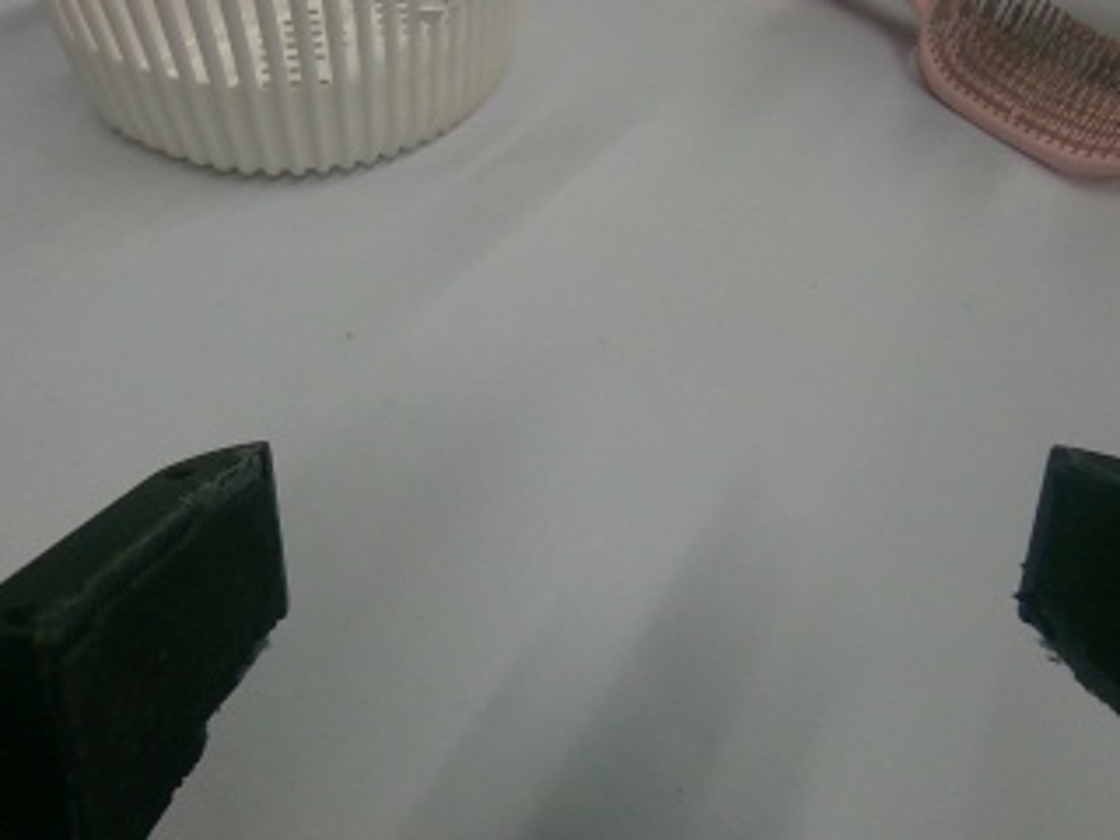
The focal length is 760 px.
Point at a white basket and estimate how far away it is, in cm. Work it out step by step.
Position in the image: (390, 64)
Endpoints: (89, 87), (495, 87)
Apparent size = 495 - 89 = 406 px
Physical size ~ 12.0 cm
Depth = focal length * physical size / apparent size = 760 * 12.0 / 406 = 22.5 cm
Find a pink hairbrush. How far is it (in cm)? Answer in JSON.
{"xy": [1100, 110], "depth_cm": 29.2}
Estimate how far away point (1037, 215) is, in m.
0.276
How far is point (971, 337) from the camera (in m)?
0.231
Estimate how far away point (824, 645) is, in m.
0.164
